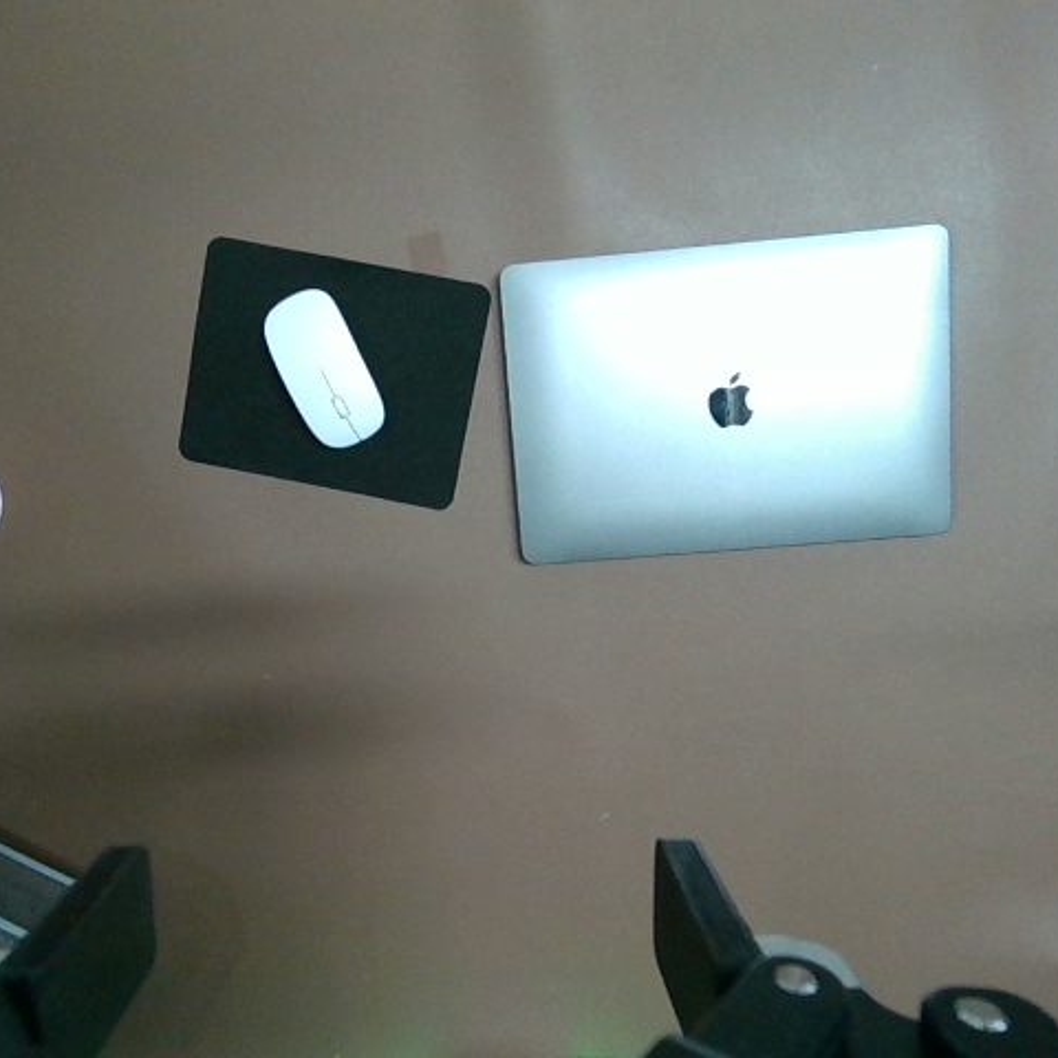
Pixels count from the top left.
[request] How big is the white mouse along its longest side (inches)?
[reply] 4.3 in
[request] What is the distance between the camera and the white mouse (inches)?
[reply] 23.3 in
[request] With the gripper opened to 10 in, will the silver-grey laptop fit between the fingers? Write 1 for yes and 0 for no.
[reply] 1
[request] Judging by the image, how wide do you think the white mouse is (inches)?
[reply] 2.2 in
